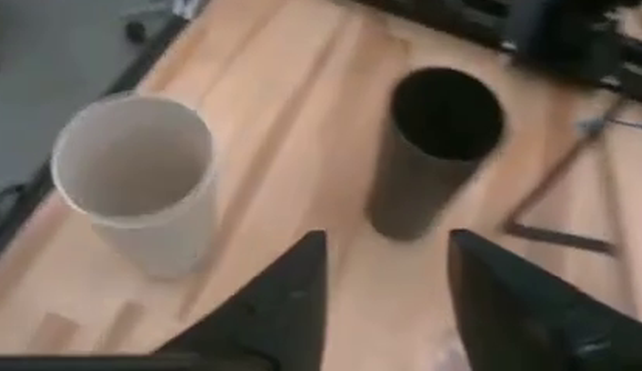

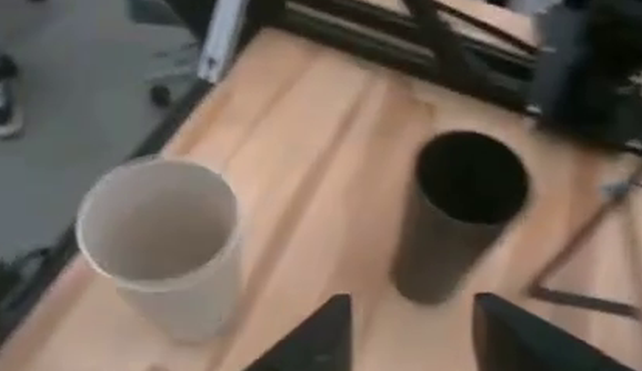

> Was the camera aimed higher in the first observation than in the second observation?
no
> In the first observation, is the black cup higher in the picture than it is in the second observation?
yes
